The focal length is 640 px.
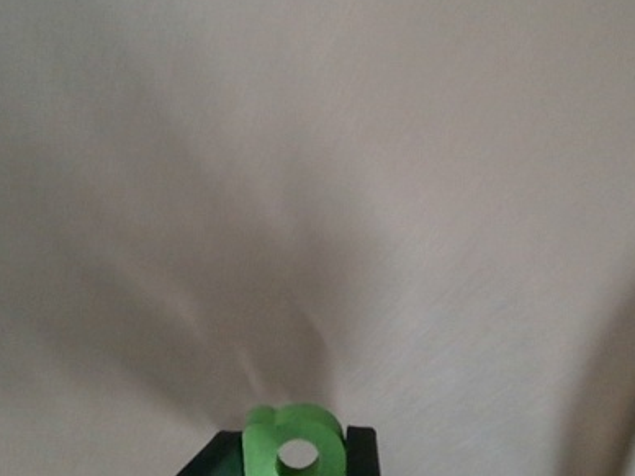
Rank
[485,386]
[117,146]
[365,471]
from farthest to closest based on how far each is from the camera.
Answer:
[485,386]
[117,146]
[365,471]

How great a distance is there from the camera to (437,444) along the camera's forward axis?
0.615ft

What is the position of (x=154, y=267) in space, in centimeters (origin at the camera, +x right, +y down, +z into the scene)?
(-4.3, 0.8, 16.8)

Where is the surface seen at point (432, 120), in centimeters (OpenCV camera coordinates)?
(3.1, -3.1, 16.8)

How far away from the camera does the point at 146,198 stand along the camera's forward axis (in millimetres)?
164

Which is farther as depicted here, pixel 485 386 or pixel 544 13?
pixel 485 386

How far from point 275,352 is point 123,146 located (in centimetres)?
6.8

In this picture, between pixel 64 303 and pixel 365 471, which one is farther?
pixel 64 303

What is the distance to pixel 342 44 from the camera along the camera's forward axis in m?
0.161

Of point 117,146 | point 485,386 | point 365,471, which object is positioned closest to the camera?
point 365,471

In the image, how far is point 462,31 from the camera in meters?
0.164

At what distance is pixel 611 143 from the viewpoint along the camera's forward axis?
17.4cm

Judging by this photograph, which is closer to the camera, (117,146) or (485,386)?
(117,146)

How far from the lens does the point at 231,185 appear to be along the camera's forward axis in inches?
6.52

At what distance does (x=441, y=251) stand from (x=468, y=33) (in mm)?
58

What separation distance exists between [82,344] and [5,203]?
0.136 feet

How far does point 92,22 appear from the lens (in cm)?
15.4

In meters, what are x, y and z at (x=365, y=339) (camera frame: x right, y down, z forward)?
(0.014, 0.029, 0.178)

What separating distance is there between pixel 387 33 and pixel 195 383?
10.7 cm

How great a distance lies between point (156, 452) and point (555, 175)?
0.136 m

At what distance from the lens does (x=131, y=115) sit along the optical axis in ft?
0.524

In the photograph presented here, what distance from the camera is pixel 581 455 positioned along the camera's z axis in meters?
0.193
